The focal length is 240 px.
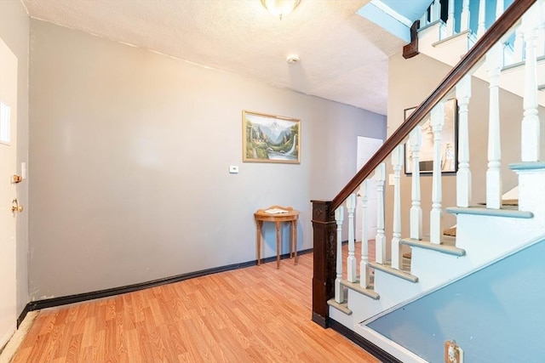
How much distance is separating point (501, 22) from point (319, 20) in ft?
4.27

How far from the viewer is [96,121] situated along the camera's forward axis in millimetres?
2186

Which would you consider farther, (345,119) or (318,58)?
(345,119)

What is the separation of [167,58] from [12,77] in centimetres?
127

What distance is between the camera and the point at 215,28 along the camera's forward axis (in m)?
2.04

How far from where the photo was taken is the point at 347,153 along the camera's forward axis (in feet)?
13.6

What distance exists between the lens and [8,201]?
156 cm

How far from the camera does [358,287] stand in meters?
1.57

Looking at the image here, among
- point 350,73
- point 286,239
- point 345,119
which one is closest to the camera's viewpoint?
point 350,73

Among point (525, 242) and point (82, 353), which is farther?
point (82, 353)

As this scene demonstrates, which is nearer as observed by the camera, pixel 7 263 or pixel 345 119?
pixel 7 263

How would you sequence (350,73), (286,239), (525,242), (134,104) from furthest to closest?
(286,239) → (350,73) → (134,104) → (525,242)

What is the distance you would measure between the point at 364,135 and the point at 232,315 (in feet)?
12.2

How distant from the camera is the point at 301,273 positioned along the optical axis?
2857 mm

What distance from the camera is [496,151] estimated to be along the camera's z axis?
1007 mm

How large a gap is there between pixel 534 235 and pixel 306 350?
1339mm

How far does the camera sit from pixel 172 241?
8.45 feet

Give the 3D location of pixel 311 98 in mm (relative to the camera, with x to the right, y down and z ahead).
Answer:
(599, -1289, 3652)

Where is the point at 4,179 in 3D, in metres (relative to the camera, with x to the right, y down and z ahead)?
(-1.70, -0.01, 1.50)

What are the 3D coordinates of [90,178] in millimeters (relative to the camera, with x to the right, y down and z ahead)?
(-1672, -31, 2174)

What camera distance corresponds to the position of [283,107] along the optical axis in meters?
3.37

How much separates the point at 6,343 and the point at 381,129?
17.8 ft

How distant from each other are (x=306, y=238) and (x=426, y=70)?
2574 mm
